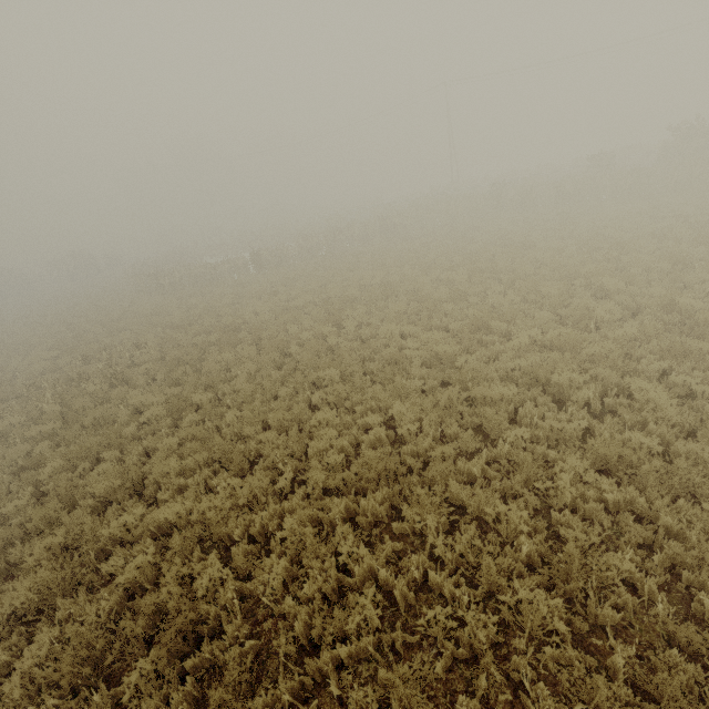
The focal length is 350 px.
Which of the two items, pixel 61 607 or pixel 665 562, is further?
pixel 61 607

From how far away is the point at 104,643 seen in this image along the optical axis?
453 cm

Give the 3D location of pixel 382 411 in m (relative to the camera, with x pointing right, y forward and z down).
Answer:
(0.65, 8.16, 1.31)

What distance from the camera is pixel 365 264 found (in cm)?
2014

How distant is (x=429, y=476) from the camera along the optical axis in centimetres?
568

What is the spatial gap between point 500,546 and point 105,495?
7.44m

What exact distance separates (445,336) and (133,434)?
350 inches

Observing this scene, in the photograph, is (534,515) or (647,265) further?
(647,265)

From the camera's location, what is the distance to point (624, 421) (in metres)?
6.36

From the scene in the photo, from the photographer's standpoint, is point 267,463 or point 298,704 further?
point 267,463

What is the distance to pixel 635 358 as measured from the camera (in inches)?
307

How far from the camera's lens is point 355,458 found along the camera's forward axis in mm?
7145

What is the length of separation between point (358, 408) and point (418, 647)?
15.0ft

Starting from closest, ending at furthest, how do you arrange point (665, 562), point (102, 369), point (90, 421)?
point (665, 562)
point (90, 421)
point (102, 369)

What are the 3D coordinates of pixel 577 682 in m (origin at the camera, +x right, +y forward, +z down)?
(2.13, 3.38, 3.14)

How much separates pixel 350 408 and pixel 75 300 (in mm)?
32376

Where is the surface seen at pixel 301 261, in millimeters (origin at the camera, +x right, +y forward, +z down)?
(-3876, 26109, -6813)

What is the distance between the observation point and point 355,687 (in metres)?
3.82

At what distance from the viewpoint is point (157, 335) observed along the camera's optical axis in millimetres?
17078

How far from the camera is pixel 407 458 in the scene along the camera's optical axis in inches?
251

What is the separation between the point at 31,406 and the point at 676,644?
16.8 m

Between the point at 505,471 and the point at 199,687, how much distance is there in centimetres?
521

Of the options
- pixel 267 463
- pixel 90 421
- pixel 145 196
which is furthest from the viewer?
pixel 145 196
